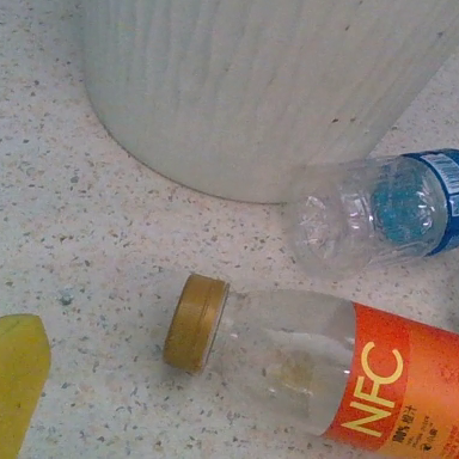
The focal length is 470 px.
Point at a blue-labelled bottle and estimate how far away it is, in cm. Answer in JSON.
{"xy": [402, 210], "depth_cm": 25.1}
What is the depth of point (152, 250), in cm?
24.9
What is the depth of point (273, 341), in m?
0.192
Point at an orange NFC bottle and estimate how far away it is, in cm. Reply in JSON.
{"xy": [365, 369], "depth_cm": 18.2}
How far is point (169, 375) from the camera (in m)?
0.210
